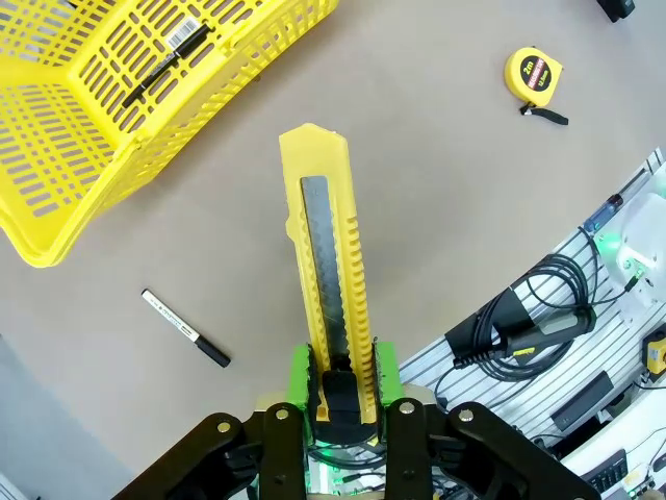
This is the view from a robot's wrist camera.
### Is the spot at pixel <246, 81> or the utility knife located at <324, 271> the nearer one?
The utility knife located at <324, 271>.

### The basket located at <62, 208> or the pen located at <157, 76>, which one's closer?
The basket.

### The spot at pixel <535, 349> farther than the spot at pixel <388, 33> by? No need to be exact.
0.20 m.

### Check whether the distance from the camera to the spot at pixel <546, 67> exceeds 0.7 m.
No.

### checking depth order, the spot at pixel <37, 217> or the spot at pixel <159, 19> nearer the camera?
The spot at pixel <37, 217>.

